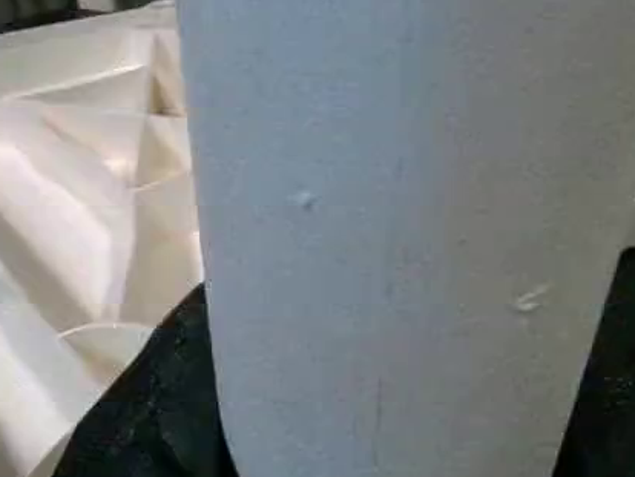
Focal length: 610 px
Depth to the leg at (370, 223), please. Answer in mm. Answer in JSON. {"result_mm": 50}
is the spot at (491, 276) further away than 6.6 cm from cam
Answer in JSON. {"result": false}
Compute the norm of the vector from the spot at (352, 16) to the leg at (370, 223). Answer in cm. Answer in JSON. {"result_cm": 1.6}
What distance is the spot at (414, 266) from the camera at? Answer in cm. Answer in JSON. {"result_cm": 5.2}
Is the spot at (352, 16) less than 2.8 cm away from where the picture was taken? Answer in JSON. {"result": false}
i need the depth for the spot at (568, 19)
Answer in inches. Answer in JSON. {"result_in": 1.7}
